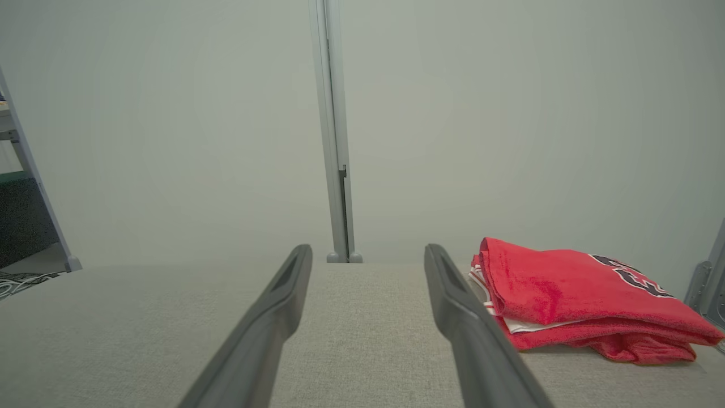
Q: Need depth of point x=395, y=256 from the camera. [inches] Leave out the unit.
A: 32.7
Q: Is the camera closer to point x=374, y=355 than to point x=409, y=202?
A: yes
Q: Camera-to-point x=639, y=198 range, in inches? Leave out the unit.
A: 26.9
